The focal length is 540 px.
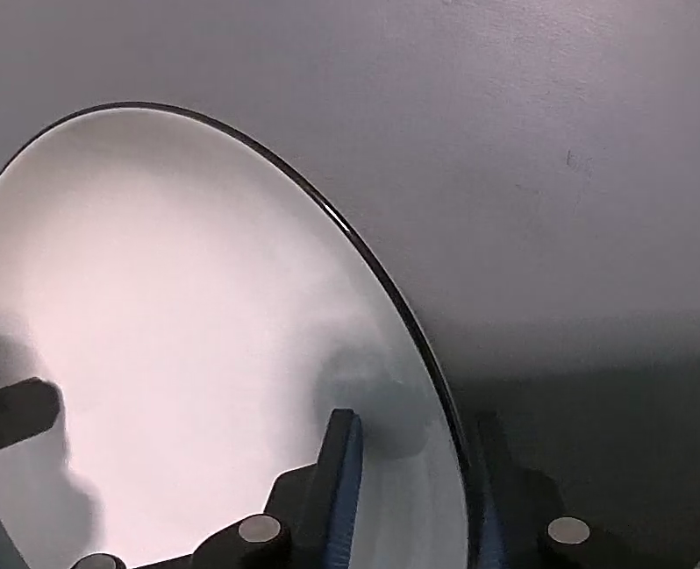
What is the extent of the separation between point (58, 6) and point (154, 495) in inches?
5.83

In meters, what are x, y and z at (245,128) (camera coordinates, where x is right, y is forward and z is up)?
(-0.024, 0.115, 0.035)

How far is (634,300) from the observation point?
0.09m

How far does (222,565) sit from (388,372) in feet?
0.16

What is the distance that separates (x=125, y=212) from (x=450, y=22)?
0.08m

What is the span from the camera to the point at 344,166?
4.25 inches

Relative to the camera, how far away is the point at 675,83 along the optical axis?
0.08 metres

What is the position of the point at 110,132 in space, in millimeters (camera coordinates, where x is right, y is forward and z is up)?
(-50, 100, 31)

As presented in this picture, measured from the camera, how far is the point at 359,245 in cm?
10.0

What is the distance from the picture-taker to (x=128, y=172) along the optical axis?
10.6 centimetres

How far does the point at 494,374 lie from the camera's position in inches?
4.10

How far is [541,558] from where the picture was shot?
0.217 feet

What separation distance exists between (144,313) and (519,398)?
0.282ft

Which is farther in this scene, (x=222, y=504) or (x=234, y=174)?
(x=222, y=504)

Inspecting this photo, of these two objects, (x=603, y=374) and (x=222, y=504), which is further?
(x=222, y=504)

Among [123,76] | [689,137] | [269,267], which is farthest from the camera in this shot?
[123,76]

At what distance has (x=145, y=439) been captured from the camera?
0.13 metres

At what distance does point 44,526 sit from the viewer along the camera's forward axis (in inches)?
5.38

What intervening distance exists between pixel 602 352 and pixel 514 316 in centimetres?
1.9

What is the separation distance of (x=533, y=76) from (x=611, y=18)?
0.79 inches

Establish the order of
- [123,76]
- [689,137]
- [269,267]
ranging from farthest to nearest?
[123,76]
[269,267]
[689,137]

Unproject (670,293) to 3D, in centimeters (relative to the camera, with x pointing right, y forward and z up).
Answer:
(6.0, 8.8, -0.1)
